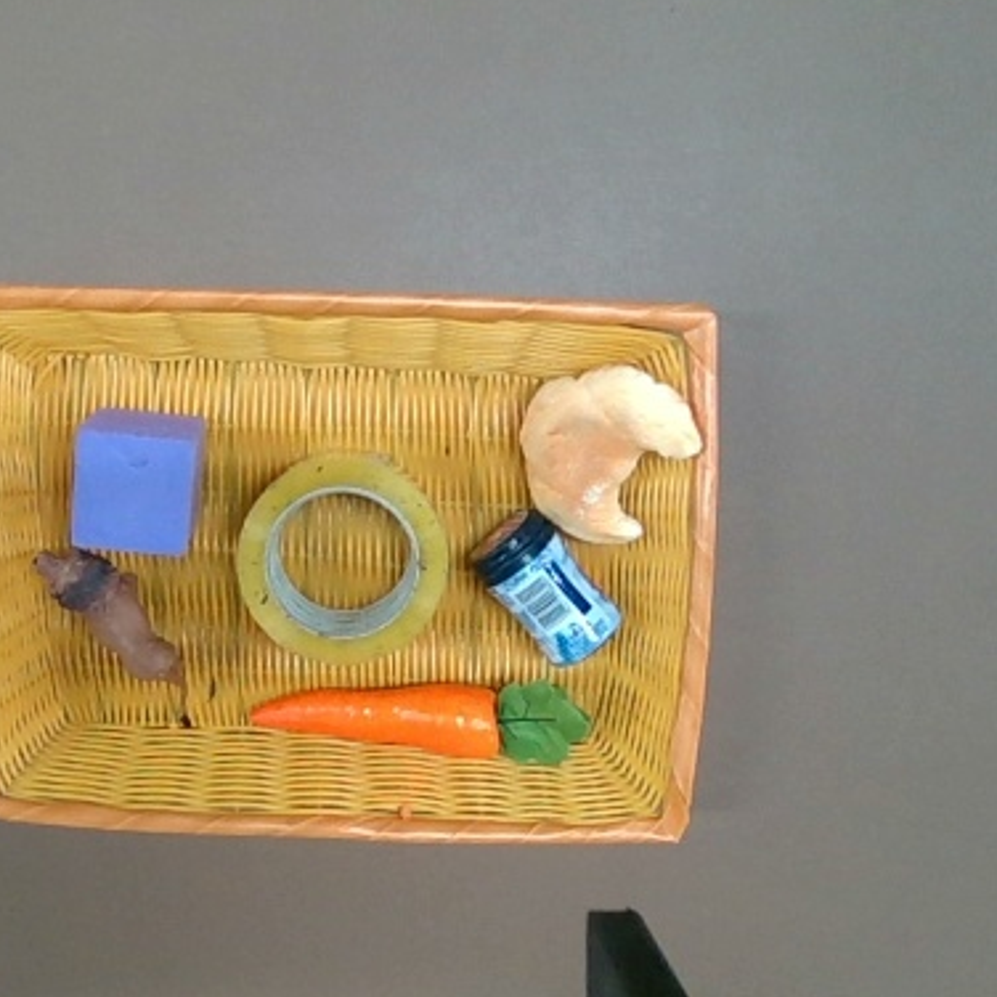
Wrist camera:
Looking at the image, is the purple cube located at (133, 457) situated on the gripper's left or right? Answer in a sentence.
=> Relative to my fingers, the purple cube located at (133, 457) is on my left.
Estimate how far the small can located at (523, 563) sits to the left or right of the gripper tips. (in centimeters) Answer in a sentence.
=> The arm's lateral step to align the jaws with the small can located at (523, 563) is 10.3 cm to the right.
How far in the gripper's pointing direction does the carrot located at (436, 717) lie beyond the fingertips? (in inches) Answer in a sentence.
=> Moving straight along its axis, the tool tip reaches the level of the carrot located at (436, 717) after 16.0 in.
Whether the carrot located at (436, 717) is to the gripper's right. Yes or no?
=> Yes
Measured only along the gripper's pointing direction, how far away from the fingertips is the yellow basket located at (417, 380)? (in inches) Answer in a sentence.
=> The approach-axis offset between the TCP and the yellow basket located at (417, 380) is 16.3 in.
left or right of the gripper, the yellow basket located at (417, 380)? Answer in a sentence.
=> Compared with the jaws, the yellow basket located at (417, 380) is off to the right.
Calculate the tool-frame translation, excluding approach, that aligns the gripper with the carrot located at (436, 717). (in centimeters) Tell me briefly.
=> Go 5.9 cm to the right and 7.9 cm down.
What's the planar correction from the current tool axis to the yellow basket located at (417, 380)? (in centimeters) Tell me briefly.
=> It's 4.8 cm to the right and 10.9 cm up.
